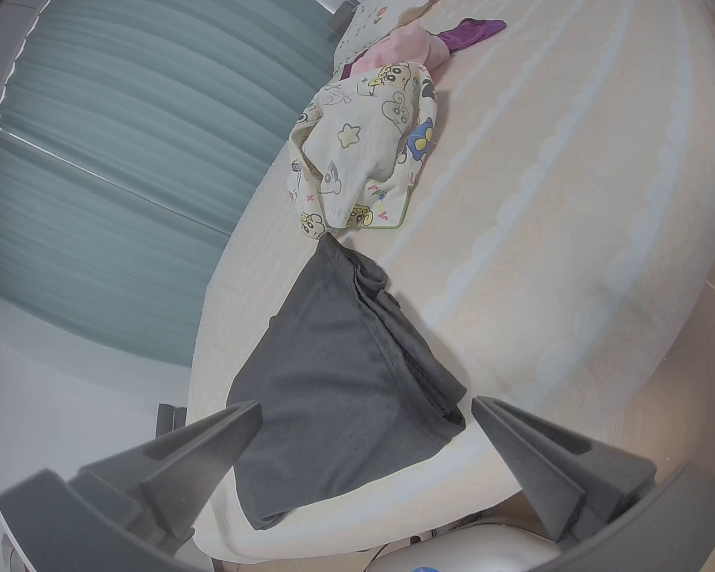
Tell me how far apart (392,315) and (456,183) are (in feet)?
0.40

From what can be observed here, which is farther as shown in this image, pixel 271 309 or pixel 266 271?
pixel 266 271

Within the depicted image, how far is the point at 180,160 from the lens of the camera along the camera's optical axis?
1.16 metres

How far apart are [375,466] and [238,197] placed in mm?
1760

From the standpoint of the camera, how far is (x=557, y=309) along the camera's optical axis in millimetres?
94

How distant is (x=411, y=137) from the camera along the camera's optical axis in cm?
19.6

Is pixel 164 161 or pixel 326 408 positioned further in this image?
pixel 164 161

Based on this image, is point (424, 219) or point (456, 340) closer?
point (456, 340)

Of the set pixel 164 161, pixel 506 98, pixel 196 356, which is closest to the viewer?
pixel 506 98

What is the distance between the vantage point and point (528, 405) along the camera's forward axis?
0.298 feet

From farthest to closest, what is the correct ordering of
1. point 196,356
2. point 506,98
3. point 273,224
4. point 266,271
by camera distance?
point 196,356 → point 273,224 → point 266,271 → point 506,98

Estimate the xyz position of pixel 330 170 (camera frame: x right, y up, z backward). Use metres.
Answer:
(-0.027, 0.112, -0.211)

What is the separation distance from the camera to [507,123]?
14.8 cm

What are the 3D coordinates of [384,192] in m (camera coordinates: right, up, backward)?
(0.026, 0.090, -0.213)

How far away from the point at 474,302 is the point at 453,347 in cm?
3.0

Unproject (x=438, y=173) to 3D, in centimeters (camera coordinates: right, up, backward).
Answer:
(7.4, 10.3, -19.3)

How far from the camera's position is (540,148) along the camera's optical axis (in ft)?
0.40

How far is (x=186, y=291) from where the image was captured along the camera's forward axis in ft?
5.55

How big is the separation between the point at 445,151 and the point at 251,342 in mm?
412

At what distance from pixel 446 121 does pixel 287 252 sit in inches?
12.54

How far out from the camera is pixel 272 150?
1.38 meters

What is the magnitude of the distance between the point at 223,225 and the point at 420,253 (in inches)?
69.34

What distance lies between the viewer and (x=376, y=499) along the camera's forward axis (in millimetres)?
127
